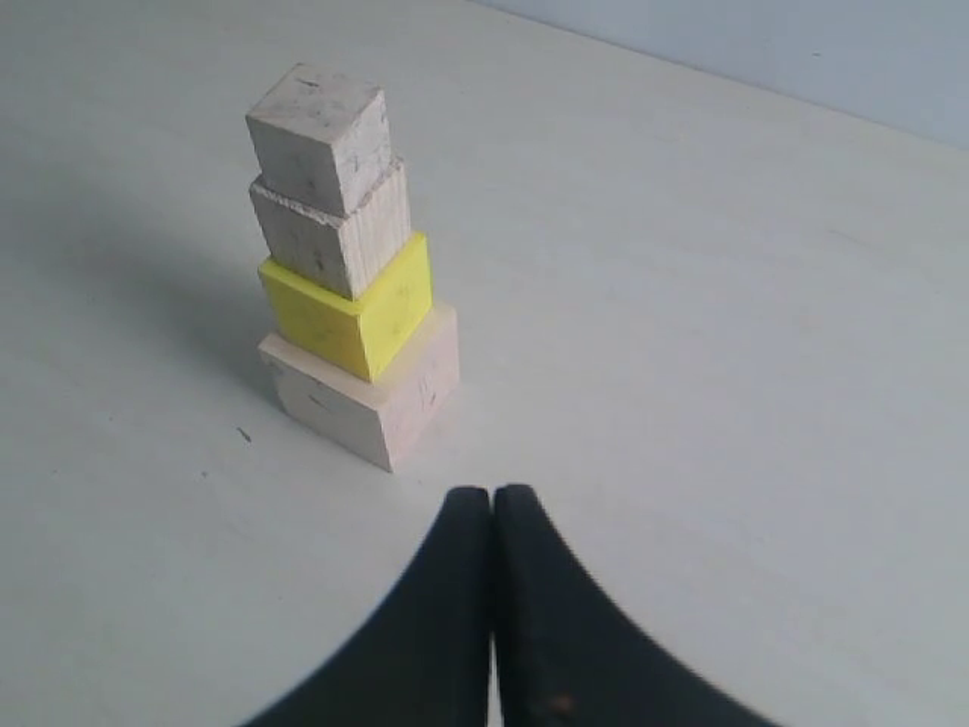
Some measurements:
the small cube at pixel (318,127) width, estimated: 0.059 meters
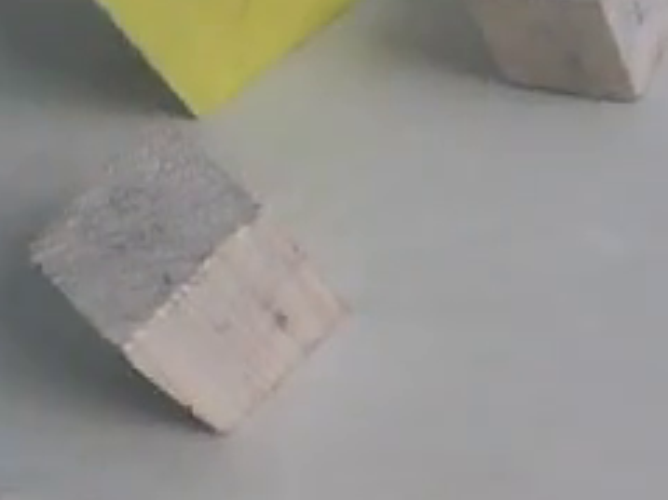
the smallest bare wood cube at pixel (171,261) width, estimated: 0.045 meters
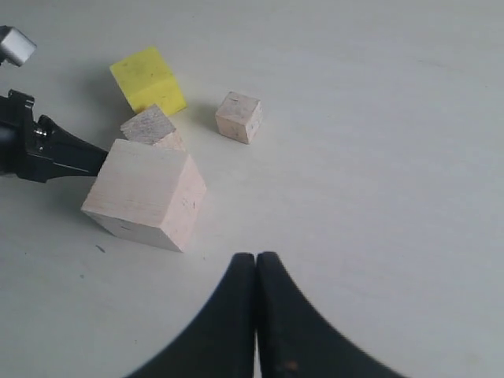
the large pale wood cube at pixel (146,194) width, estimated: 0.106 meters
